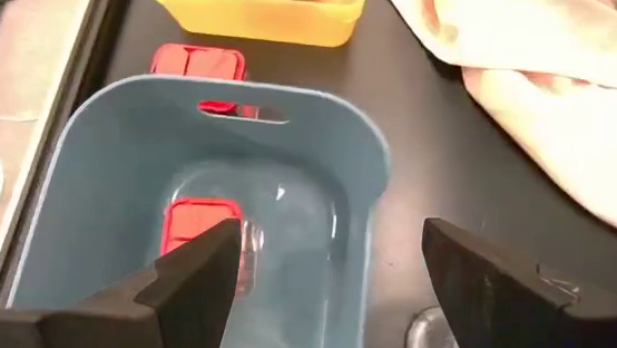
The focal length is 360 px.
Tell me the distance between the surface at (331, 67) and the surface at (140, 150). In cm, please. They're about 18.5 cm apart.
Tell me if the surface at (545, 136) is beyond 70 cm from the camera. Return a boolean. False
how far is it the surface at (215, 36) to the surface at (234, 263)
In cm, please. The distance is about 30.4 cm.
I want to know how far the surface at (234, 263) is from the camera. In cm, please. Depth: 9.7 cm.
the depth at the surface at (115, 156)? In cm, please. Roughly 23.5 cm.
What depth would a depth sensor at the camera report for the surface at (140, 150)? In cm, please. Depth: 25.2 cm.
